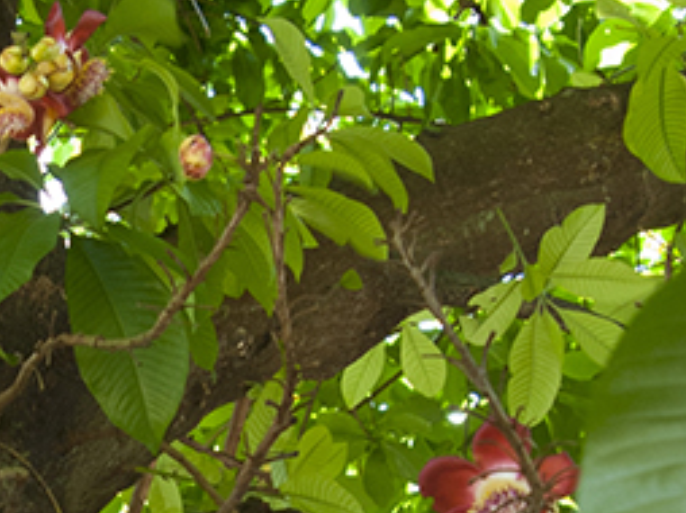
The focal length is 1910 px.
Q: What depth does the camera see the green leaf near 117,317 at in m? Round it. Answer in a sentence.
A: The camera depth at the green leaf near 117,317 is 1.4 metres.
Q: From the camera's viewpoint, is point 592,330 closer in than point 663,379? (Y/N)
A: N
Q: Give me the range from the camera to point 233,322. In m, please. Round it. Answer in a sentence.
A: Relative to the camera, point 233,322 sits at a depth of 1.8 metres.
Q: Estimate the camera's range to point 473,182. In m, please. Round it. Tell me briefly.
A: The range from the camera to point 473,182 is 1.9 metres.
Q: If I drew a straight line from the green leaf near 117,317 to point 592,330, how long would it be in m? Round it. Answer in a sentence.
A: The real-world distance between the green leaf near 117,317 and point 592,330 is approximately 0.4 metres.
